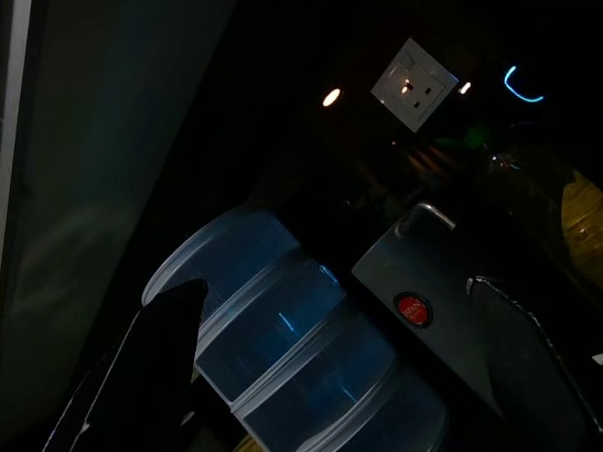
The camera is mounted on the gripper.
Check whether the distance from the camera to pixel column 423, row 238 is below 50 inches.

yes

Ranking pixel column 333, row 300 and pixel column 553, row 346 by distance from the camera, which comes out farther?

I think pixel column 333, row 300.

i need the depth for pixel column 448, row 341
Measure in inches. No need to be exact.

That's 20 inches.

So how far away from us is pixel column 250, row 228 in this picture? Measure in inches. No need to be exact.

About 27 inches.

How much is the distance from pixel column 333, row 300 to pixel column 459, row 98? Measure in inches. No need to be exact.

~13 inches

